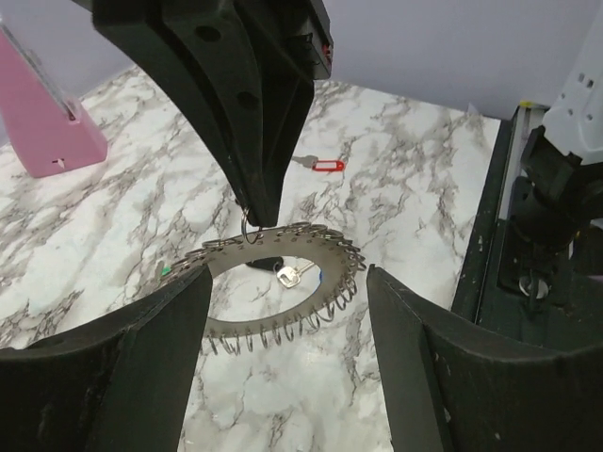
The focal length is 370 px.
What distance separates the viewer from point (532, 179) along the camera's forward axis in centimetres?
38.7

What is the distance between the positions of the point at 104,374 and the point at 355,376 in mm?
313

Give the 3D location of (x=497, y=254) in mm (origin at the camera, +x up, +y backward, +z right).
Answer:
(-29, -441, 232)

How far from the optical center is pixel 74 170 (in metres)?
0.545

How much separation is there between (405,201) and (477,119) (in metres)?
0.253

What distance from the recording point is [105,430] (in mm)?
73

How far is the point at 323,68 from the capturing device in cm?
17.6

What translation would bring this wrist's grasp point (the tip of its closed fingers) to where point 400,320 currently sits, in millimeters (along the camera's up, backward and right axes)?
(-7, 46, 33)

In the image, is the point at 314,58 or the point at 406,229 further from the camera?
the point at 406,229

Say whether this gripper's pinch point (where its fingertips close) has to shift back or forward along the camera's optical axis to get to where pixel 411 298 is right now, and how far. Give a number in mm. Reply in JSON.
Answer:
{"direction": "back", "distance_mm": 40}

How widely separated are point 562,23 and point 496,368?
68.7 centimetres

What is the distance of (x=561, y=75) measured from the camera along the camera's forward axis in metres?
0.590

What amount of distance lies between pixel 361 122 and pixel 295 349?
40.4 centimetres

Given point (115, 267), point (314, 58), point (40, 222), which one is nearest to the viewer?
point (314, 58)

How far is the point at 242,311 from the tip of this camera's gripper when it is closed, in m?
0.262

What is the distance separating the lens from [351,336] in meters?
0.376

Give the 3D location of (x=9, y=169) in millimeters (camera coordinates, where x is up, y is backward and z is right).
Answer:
(93, -550, -443)

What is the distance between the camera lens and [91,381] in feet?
0.221

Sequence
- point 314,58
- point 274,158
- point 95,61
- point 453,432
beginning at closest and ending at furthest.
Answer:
point 453,432 < point 314,58 < point 274,158 < point 95,61

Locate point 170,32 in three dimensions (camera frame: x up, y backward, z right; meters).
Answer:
(0.065, -0.119, -0.044)

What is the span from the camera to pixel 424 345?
0.271ft

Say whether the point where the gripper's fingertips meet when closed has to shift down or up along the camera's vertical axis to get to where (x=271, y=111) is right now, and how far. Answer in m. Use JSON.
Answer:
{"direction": "up", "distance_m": 0.076}

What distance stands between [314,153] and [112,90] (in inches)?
16.78

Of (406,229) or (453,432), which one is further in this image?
(406,229)

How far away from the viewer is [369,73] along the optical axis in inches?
28.33

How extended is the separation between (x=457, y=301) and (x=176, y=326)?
0.362 m

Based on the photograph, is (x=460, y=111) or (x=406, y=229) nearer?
(x=406, y=229)
